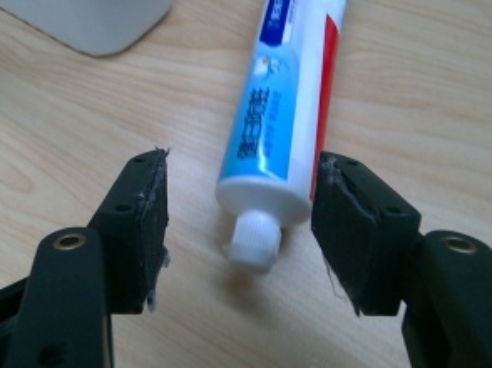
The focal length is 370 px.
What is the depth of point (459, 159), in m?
0.172
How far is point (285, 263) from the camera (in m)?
0.147
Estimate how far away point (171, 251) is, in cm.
14.9
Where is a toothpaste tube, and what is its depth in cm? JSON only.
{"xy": [288, 92], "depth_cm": 14.3}
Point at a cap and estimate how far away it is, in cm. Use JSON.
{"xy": [253, 241], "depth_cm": 12.4}
